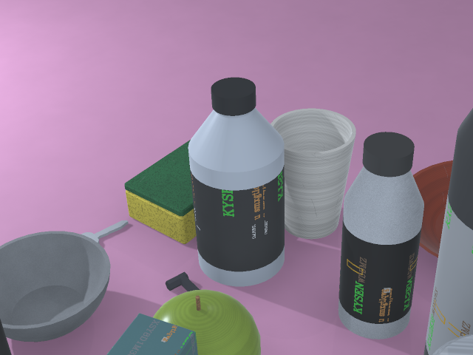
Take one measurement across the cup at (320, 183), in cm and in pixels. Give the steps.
Physical span ~ 10.2 cm
Opposite edges: (311, 109), (327, 235)
Span in the image = sqrt((327 - 311)**2 + (235 - 109)**2) = 127 px
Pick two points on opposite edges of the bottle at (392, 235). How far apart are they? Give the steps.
Physical span ~ 4.8 cm
Opposite edges: (342, 233), (420, 237)
Span in the image = sqrt((420 - 342)**2 + (237 - 233)**2) = 78 px
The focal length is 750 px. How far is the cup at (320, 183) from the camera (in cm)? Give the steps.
Distance from the camera = focal length * physical span / span in the image = 750 * 10.2 / 127 = 60.2 cm
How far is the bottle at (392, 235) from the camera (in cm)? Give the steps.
Distance from the camera = focal length * physical span / span in the image = 750 * 4.8 / 78 = 46.2 cm
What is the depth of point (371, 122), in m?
0.742
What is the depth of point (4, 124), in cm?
76.8
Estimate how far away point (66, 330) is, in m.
0.498
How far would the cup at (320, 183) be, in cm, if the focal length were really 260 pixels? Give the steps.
Distance from the camera = focal length * physical span / span in the image = 260 * 10.2 / 127 = 20.9 cm
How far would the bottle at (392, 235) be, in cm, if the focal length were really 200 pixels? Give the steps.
Distance from the camera = focal length * physical span / span in the image = 200 * 4.8 / 78 = 12.3 cm
